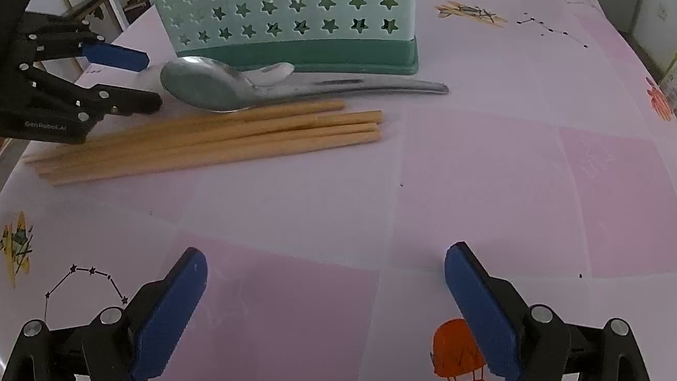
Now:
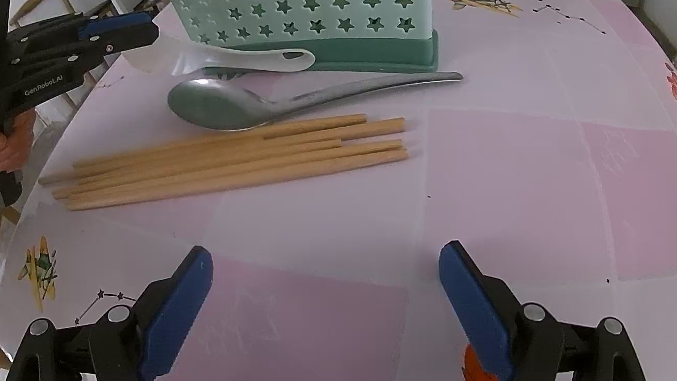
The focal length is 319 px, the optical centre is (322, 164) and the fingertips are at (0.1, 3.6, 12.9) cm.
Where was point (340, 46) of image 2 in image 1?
[322, 47]
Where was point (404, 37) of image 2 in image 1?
[387, 38]
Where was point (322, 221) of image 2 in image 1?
[296, 205]
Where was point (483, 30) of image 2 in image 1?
[467, 38]
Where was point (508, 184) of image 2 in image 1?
[485, 182]
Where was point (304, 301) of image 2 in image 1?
[276, 283]
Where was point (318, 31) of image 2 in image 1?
[302, 32]
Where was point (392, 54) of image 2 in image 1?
[374, 55]
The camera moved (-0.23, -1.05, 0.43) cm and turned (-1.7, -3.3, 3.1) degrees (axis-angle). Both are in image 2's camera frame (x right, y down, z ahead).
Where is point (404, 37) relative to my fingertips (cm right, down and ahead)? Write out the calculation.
In image 1: (387, 38)
Lens distortion: small
With the camera's turn undone = (387, 38) rotated by (1.7, 3.3, -3.1) degrees = (400, 21)
Parallax in y = 21 − 37 = -16 px
Pixels from centre = 21 − 164 = -143 px
Depth = (focal length × move down − pixels from centre × move ahead) ÷ parallax = (319 × (-1.05) − (-143) × 0.43) ÷ (-16) = (-334.95 − (-61.49)) ÷ (-16) = -273.46 ÷ (-16) = 17.1 cm
Right of the camera ≈ 4.7 cm
Down from the camera ≈ -7.4 cm
From the fingertips = (right, down, depth) − fingertips = (4.7, -7.4, 17.1) − (0.1, 3.6, 12.9) = (4.6, -11.0, 4.2) cm
Between the fingers? no
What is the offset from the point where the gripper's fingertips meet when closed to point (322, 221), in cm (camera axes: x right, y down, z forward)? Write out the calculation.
In image 1: (296, 205)
Lens distortion: small
With the camera's turn undone = (296, 205) rotated by (1.7, 3.3, -3.1) degrees = (316, 196)
Parallax in y = 196 − 221 = -25 px
Pixels from centre = 196 − 164 = 32 px
Depth = (focal length × move down − pixels from centre × move ahead) ÷ parallax = (319 × (-1.05) − 32 × 0.43) ÷ (-25) = (-334.95 − 13.76) ÷ (-25) = -348.71 ÷ (-25) = 13.9 cm
Right of the camera = (x − centre x) × depth ÷ focal length = (322 − 322) × 13.9 ÷ 319 = 0.0 cm
Down from the camera = (y − centre y) × depth ÷ focal length = (221 − 164) × 13.9 ÷ 319 = 2.5 cm
From the fingertips = (right, down, depth) − fingertips = (0.0, 2.5, 13.9) − (0.1, 3.6, 12.9) = (-0.1, -1.1, 1.0) cm
Between the fingers? maybe
